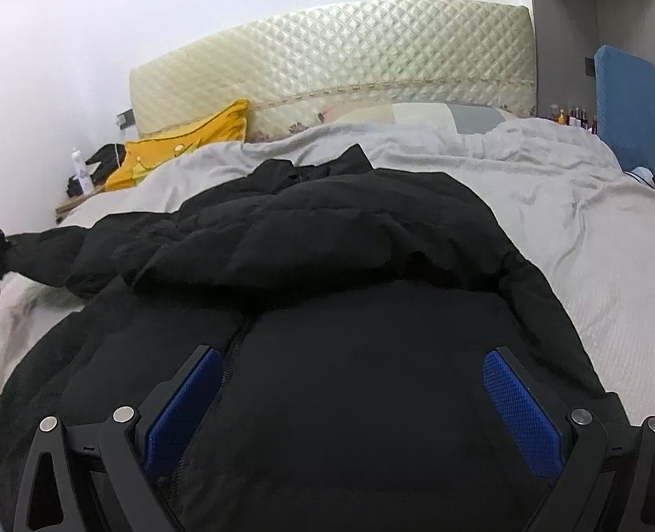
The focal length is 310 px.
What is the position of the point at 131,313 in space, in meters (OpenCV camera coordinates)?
(-0.222, 0.053, 0.299)

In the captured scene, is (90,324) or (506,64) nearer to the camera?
(90,324)

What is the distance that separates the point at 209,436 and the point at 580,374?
25.7cm

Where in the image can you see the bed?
(632, 285)

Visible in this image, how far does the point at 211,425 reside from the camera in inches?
6.86

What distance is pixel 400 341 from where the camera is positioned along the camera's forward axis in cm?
22.3

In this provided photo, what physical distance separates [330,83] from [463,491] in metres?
1.20

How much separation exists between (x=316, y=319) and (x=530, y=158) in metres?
0.61

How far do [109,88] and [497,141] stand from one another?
1760mm

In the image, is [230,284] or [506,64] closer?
[230,284]

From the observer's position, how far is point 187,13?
3.045ft

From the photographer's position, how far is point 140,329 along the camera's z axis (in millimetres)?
271

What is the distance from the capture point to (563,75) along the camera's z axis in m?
0.83

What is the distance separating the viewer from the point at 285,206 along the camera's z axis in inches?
11.83

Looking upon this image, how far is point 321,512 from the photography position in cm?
12.2

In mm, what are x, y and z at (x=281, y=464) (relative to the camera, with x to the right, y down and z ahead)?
(-28, 111, 149)

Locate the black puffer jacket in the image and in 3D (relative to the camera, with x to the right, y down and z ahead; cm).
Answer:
[332, 326], at (0.4, 4.8, 24.4)

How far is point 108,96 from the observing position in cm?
116.6

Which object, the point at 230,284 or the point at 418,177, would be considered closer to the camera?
the point at 230,284
